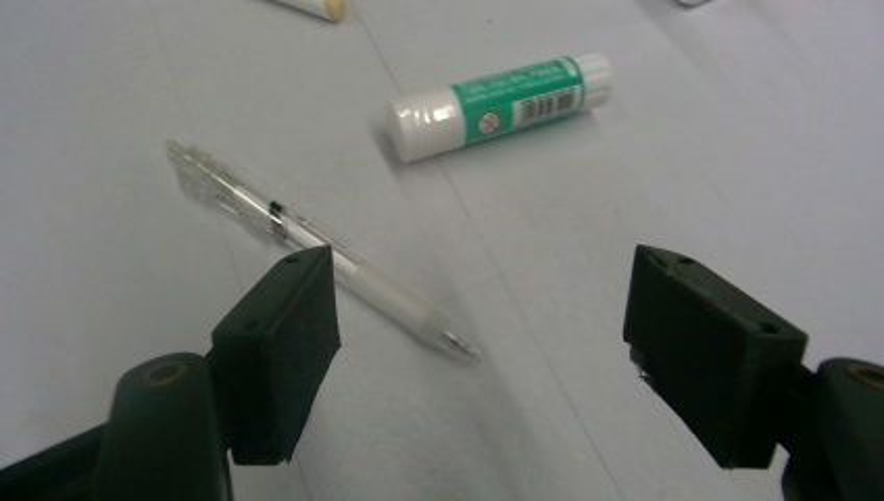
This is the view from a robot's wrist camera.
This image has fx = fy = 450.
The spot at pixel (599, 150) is 0.0 cm above the work surface.
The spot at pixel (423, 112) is 2.4 cm above the work surface.
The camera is 16.7 cm above the work surface.
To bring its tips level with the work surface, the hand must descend 6.1 cm.
